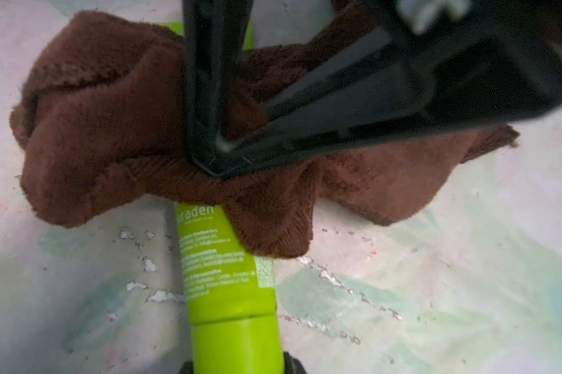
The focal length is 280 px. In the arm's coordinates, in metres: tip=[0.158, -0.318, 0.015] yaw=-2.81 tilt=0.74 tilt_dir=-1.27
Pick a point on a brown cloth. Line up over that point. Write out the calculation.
Brown cloth: pixel (109, 127)
Going straight down, the gripper lands at: (240, 360)
Gap right in the picture: about -0.035 m
Gap up in the picture: about 0.061 m
Picture right, in the arm's axes = (cos(yaw), sin(yaw)) = (cos(-2.81), sin(-2.81)) = (-0.946, -0.326)
Picture up, in the arm's axes = (-sin(yaw), cos(yaw)) = (0.326, -0.946)
Move = gap right * picture right + gap up * picture up = -0.035 * (-0.946, -0.326) + 0.061 * (0.326, -0.946) = (0.053, -0.046) m
New position = tip + move = (0.158, -0.318) + (0.053, -0.046) = (0.211, -0.364) m
Length of the move = sqrt(0.053^2 + (-0.046)^2) = 0.070 m
Lined up before the move (within 0.02 m)? 0.070 >= 0.02, so no
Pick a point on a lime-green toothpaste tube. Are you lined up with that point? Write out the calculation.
Lime-green toothpaste tube: pixel (225, 268)
Going straight down, the gripper lands at: (240, 360)
Gap right in the picture: about -0.005 m
Gap up in the picture: about 0.028 m
Picture right, in the arm's axes = (cos(yaw), sin(yaw)) = (cos(-2.81), sin(-2.81)) = (-0.946, -0.326)
Picture up, in the arm's axes = (-sin(yaw), cos(yaw)) = (0.326, -0.946)
Move = gap right * picture right + gap up * picture up = -0.005 * (-0.946, -0.326) + 0.028 * (0.326, -0.946) = (0.014, -0.025) m
New position = tip + move = (0.158, -0.318) + (0.014, -0.025) = (0.172, -0.343) m
Length of the move = sqrt(0.014^2 + (-0.025)^2) = 0.029 m
Lined up (within 0.02 m)? 0.029 >= 0.02, so no
